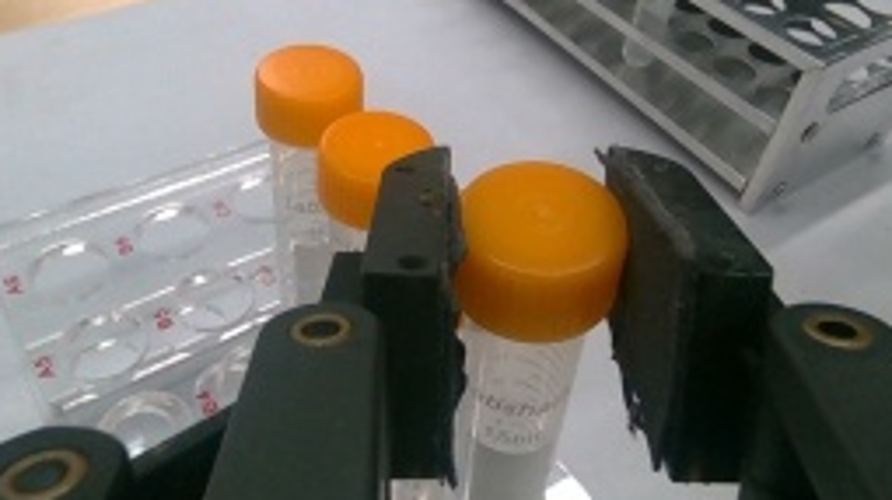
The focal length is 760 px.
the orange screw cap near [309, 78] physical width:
20 mm
